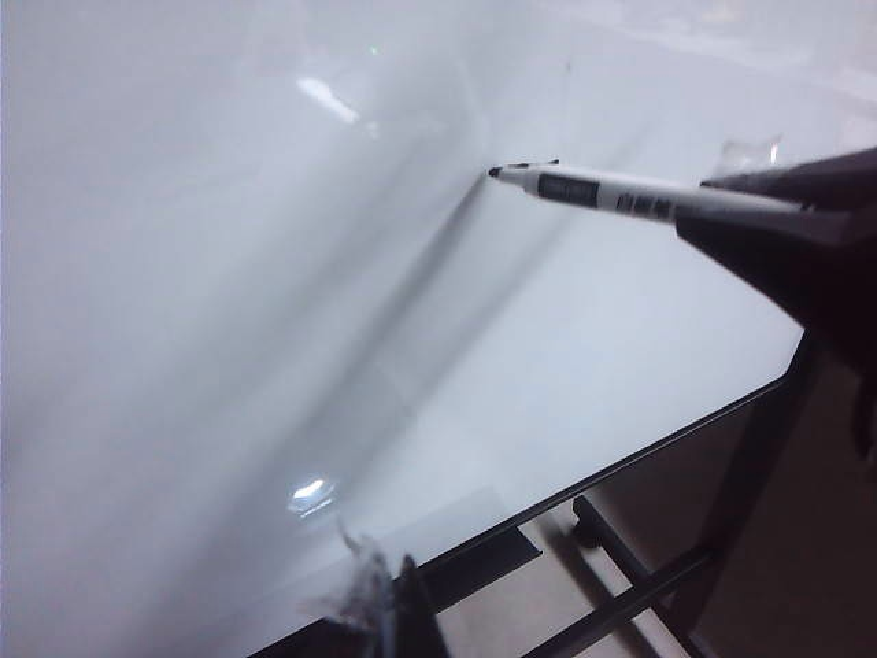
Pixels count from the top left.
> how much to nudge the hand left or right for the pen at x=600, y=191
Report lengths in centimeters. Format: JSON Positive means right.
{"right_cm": 6.7}
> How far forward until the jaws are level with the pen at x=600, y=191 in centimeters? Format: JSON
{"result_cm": 17.7}
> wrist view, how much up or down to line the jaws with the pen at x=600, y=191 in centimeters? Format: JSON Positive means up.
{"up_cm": 0.9}
